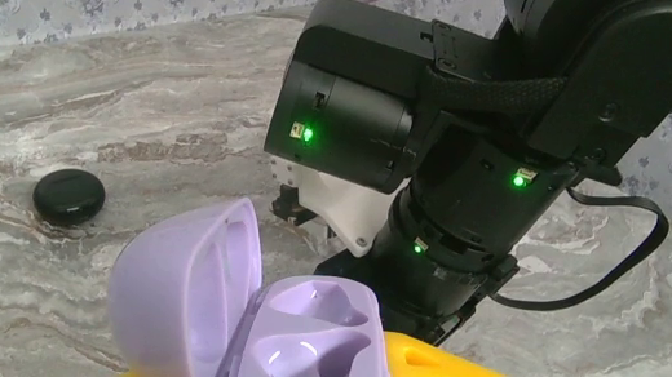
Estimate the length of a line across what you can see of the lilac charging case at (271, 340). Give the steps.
True size ≈ 3.7 cm
Endpoints: (115, 340), (384, 340)
Size in pixels = 384 - 115 = 269 px
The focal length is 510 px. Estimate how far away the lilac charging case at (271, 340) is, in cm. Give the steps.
Distance = focal length * true size / size in pixels = 510 * 3.7 / 269 = 7.0 cm
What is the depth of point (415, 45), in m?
0.192
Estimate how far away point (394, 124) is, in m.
0.197
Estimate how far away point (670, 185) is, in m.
0.628
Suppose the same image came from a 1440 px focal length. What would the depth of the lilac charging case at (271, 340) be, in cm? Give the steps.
Distance = focal length * true size / size in pixels = 1440 * 3.7 / 269 = 19.8 cm
